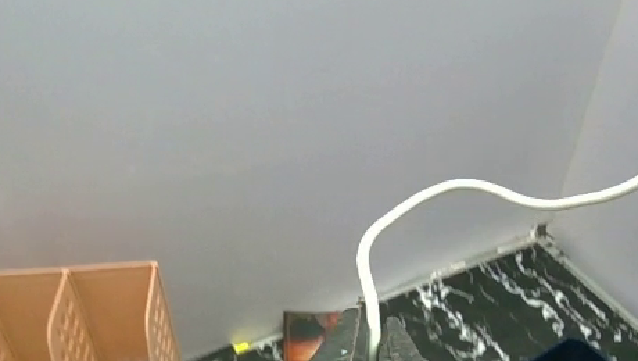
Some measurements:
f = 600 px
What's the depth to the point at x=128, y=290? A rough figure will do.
Roughly 60 centimeters.
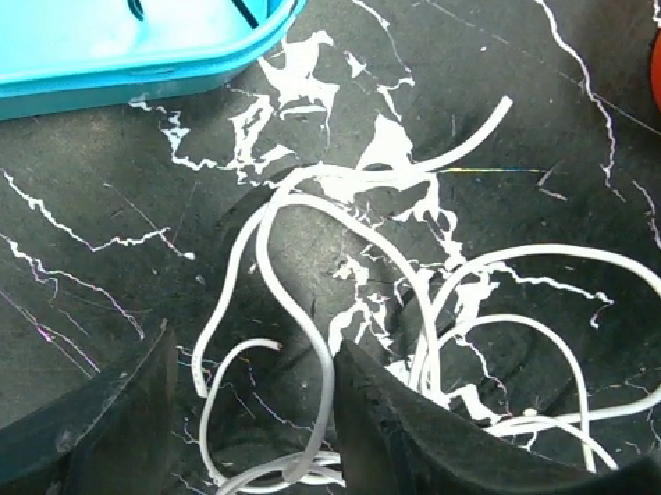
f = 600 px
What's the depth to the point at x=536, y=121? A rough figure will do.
Roughly 18 centimeters.
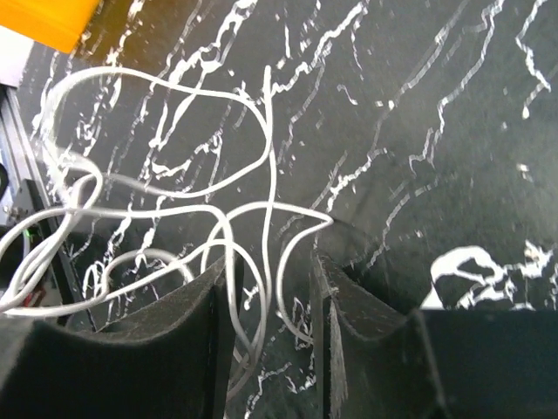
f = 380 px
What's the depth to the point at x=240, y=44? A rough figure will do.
Roughly 22 centimeters.
